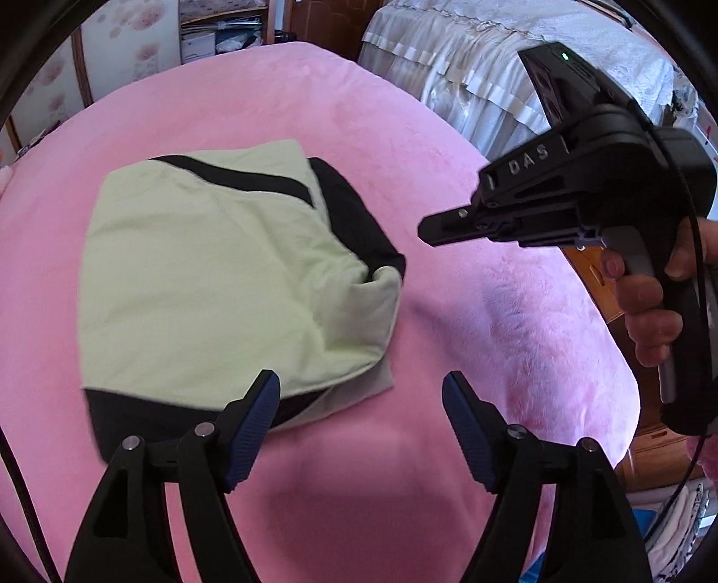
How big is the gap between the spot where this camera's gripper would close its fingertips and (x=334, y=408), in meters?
0.102

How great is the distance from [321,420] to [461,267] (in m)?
0.228

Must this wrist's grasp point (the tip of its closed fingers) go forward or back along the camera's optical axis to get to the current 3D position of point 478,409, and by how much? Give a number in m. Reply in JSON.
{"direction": "back", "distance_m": 0.045}

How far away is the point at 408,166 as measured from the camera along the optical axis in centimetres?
38.2

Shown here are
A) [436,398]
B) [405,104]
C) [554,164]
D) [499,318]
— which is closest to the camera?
[554,164]

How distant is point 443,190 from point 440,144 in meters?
0.146

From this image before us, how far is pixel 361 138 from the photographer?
404mm

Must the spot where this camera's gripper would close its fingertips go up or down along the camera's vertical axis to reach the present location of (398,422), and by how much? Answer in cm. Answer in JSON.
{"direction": "down", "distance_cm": 7.0}

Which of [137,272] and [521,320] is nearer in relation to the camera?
[137,272]

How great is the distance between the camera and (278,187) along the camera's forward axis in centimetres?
28.1

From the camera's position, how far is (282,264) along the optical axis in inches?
9.12

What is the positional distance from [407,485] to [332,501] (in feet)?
0.217

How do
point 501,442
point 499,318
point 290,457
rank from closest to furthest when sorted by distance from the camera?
point 501,442 → point 290,457 → point 499,318

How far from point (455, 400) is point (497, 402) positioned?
191mm

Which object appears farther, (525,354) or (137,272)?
(525,354)

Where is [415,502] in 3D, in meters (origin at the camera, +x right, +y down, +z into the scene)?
(0.051, 0.175, 0.192)

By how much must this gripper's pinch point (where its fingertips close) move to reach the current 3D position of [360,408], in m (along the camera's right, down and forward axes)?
(0.003, 0.056, 0.096)

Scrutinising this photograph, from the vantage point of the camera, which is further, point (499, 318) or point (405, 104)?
point (405, 104)

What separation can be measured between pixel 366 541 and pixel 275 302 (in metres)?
0.220

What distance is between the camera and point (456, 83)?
0.789 meters

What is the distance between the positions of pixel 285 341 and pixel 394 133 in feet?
1.375

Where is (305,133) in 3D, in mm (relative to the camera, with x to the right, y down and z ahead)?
(-87, -286, 397)

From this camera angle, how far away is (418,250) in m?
0.309

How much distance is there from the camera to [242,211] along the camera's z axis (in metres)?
0.252

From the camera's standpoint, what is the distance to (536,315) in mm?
298

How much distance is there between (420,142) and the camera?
423 millimetres

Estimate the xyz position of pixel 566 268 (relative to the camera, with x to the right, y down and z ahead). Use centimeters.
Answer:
(34.4, -5.6, 35.6)
